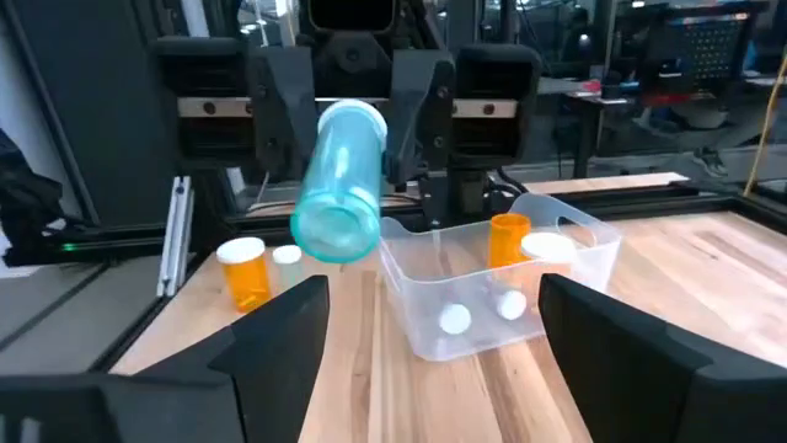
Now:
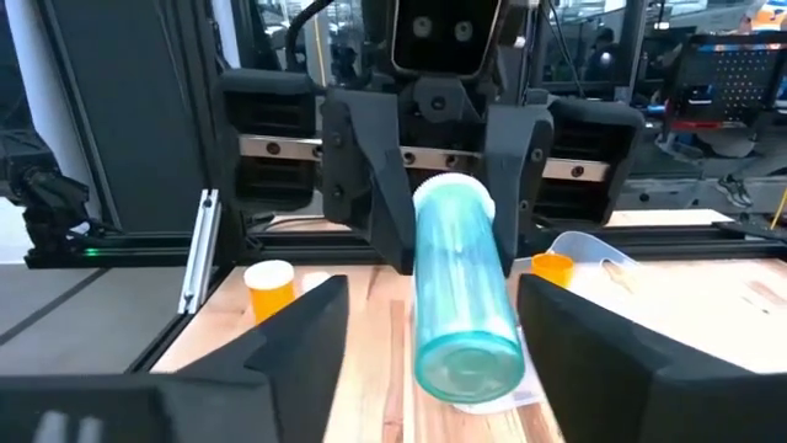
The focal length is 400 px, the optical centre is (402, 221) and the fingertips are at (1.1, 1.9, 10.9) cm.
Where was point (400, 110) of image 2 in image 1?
[317, 62]
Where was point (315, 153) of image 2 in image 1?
[247, 109]
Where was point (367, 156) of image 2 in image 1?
[284, 101]
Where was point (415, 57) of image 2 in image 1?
[330, 16]
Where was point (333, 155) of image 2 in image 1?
[261, 107]
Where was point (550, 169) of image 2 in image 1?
[462, 108]
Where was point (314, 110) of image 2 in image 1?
[243, 70]
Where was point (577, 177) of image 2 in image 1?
[489, 115]
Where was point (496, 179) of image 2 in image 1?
[400, 114]
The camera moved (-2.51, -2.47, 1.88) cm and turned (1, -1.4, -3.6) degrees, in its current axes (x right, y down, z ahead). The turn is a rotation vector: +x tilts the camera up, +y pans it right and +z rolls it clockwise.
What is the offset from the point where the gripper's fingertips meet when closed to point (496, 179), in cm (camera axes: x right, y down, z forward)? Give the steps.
In image 1: (400, 114)
Lens distortion: small
Corrected for the turn = (400, 114) rotated by (-1, 1.4, 3.6) degrees = (416, 122)
Shift in x = 416 - 496 = -80 px
Pixels from centre = 416 - 402 = 14 px
Depth = (focal length × move right - pixels from centre × move ahead) / shift = (400 × (-2.51) - 14 × 1.88) / (-80) = (-1004 - 26.32) / (-80) = -1030.32 / (-80) = 12.9 cm
Right of the camera = (x - centre x) × depth / focal length = (496 - 402) × 12.9 / 400 = 3.0 cm
Down from the camera = (y - centre y) × depth / focal length = (179 - 221) × 12.9 / 400 = -1.4 cm
From the fingertips = (right, down, depth) - fingertips = (3.0, -1.4, 12.9) - (1.1, 1.9, 10.9) = (1.9, -3.3, 2.0) cm
Is that point where the fingertips would close? no
